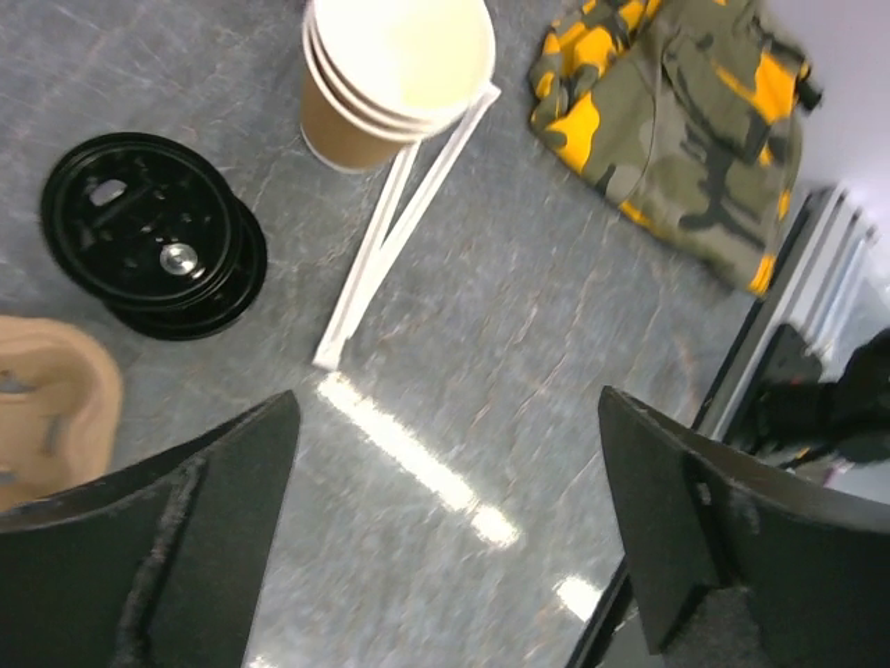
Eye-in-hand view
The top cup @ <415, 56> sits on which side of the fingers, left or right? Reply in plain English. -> Relative to the gripper, the top cup @ <415, 56> is on the left.
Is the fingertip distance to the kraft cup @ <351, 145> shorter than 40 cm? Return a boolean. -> true
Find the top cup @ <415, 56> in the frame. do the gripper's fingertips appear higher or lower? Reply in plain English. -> In the frame, the gripper's fingertips appear lower than the top cup @ <415, 56>.
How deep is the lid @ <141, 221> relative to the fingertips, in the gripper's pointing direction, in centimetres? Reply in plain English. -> Along where the gripper points, the separation between its tips and the lid @ <141, 221> is 14.8 cm.
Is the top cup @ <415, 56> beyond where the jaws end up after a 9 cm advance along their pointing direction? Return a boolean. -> true
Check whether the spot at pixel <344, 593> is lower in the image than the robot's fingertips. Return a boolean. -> True.
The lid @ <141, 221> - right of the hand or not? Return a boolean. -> false
